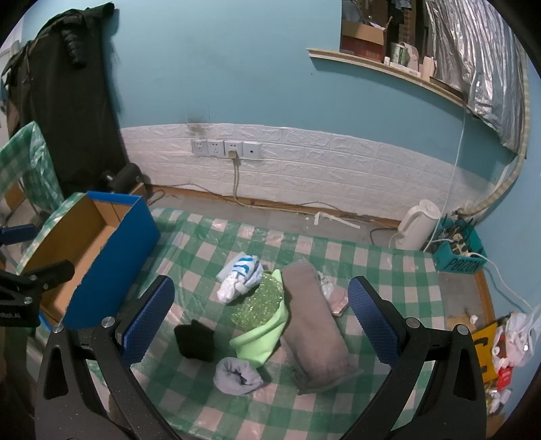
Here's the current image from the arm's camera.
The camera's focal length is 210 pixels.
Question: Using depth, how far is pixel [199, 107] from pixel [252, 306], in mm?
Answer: My estimate is 808 millimetres.

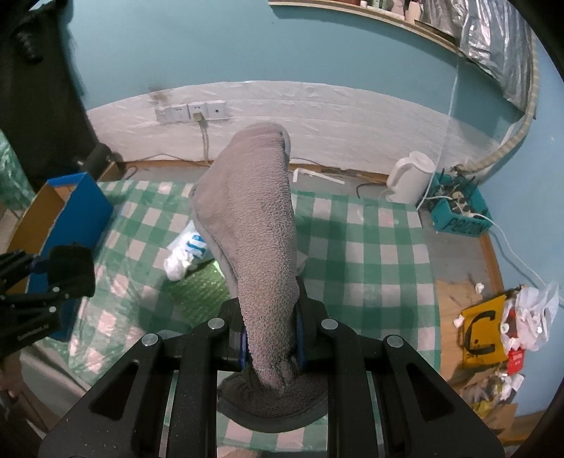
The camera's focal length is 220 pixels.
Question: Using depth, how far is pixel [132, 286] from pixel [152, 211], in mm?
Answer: My estimate is 147 millimetres.

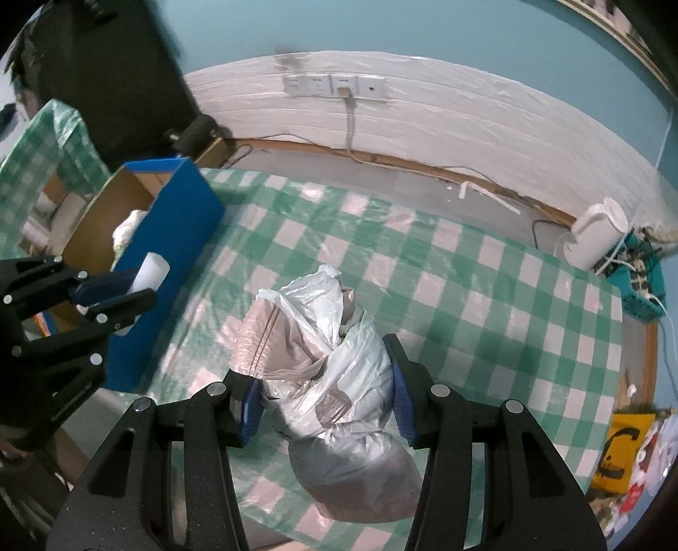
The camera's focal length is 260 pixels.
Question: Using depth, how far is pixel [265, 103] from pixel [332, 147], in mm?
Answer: My estimate is 310 millimetres.

